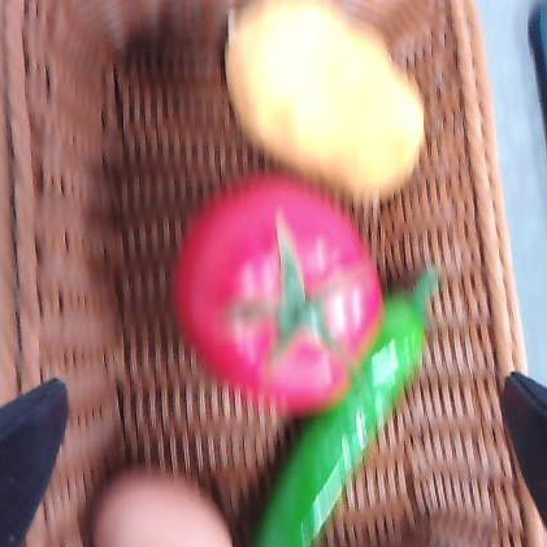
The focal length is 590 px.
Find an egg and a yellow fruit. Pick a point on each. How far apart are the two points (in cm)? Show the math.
Egg: at (161, 521), depth ≈ 21.8 cm
Yellow fruit: at (322, 89), depth ≈ 23.8 cm
Difference in the image plane ≈ 17.5 cm
Depth difference = 23.8 - 21.8 = 2.0 cm
Distance = sqrt(difference in the image plane^2 + depth difference^2) = sqrt(17.5^2 + 2.0^2) = 17.6 cm
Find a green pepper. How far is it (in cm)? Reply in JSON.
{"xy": [350, 439], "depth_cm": 24.9}
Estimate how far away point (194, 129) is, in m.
0.288
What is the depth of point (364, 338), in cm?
22.5
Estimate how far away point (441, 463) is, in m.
0.266
